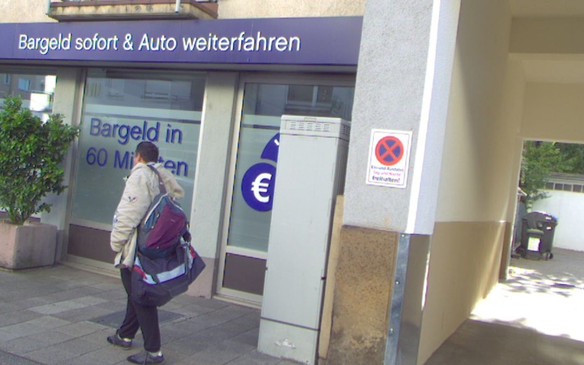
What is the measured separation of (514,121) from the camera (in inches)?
479

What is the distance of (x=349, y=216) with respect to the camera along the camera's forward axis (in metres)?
4.82

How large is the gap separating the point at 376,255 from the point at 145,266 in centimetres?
168

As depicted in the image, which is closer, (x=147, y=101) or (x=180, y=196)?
(x=180, y=196)

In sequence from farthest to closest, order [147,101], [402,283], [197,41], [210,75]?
[147,101] → [210,75] → [197,41] → [402,283]

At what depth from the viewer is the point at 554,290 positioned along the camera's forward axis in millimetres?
13514

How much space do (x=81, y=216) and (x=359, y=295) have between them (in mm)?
4497

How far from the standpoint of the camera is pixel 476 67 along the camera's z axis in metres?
6.69

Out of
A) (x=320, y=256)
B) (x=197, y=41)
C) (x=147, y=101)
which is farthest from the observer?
(x=147, y=101)

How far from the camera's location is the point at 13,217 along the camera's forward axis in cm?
710

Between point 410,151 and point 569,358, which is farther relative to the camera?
point 569,358

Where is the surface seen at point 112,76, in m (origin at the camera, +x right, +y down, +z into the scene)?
(-2.52, -1.43, 8.60)

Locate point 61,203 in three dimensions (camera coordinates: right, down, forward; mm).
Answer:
(-2916, 250, 7676)

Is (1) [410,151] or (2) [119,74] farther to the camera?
(2) [119,74]

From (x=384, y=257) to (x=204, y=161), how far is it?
2891 millimetres

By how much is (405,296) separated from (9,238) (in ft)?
15.0

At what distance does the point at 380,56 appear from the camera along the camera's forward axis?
189 inches

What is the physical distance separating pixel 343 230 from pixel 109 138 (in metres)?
3.93

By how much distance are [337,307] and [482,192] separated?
169 inches

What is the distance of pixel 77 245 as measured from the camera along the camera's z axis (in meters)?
7.65

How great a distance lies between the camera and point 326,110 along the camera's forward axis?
9.68m

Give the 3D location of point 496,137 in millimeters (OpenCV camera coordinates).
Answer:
(2877, -622, 9336)

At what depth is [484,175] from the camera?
8.41 m
